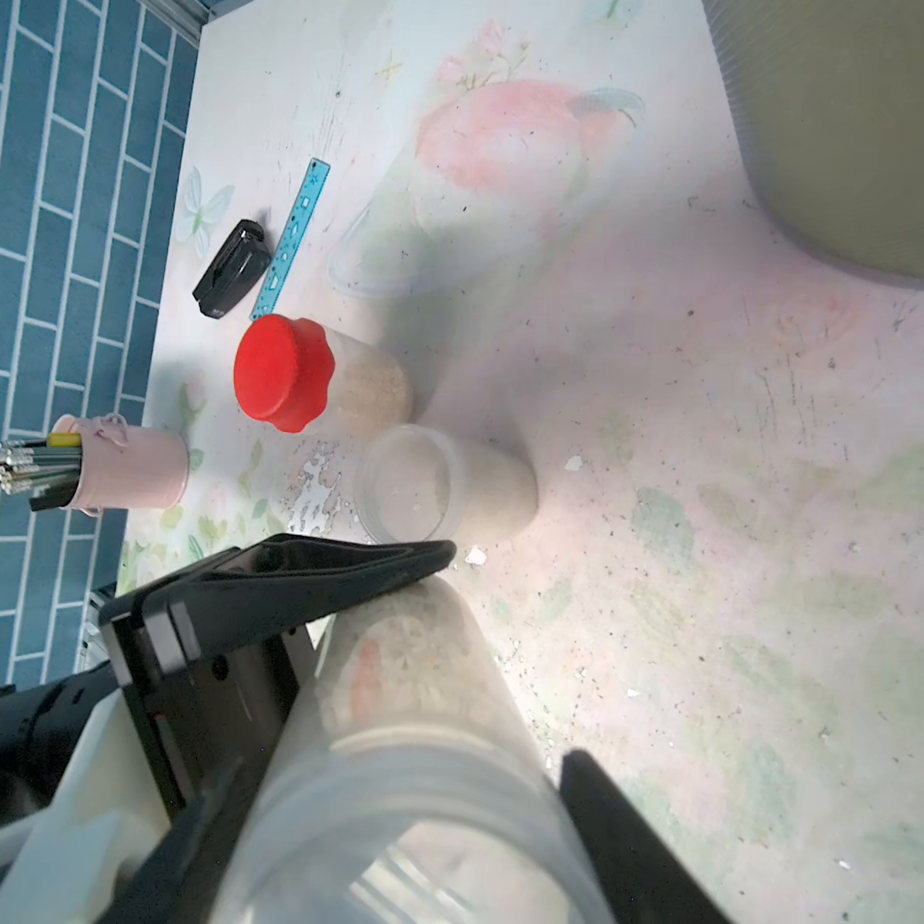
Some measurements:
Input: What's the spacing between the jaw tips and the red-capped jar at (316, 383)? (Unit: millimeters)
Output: 269 mm
